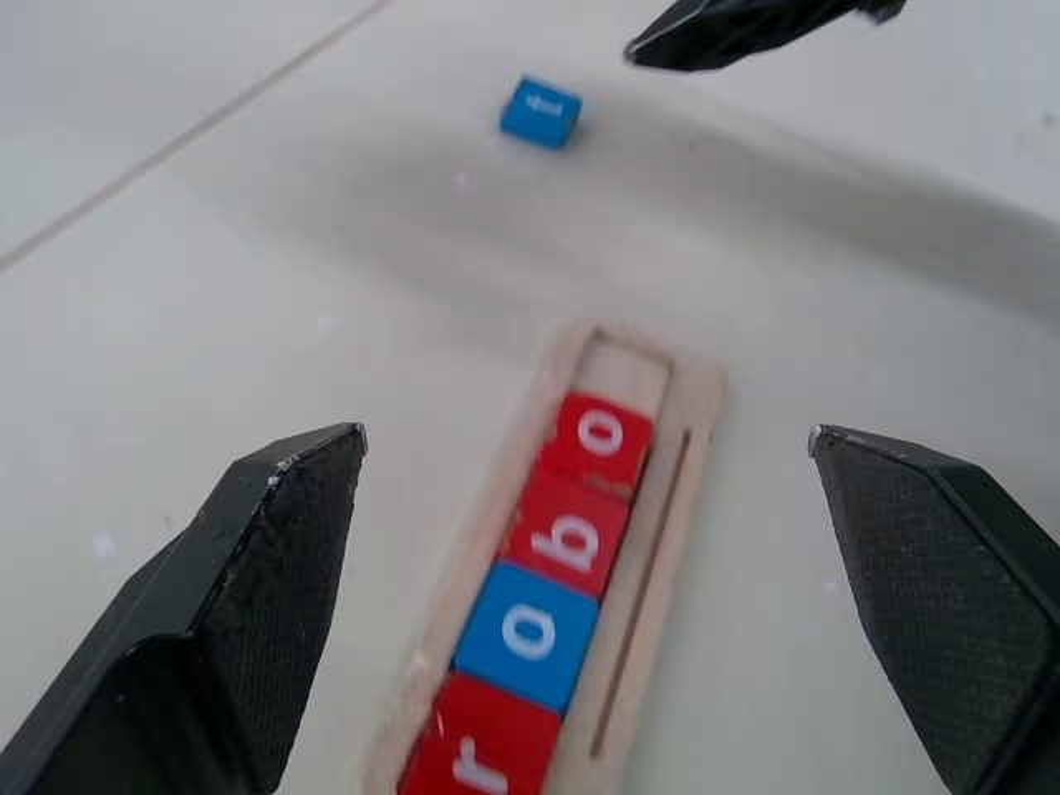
How wide must the gripper open to fit around the loose blue letter block at pixel column 542, row 111? Report lengths in metres.

~0.029 meters.

What's the camera depth reading for the loose blue letter block at pixel column 542, row 111? Report lengths in metres.

~0.274 meters.

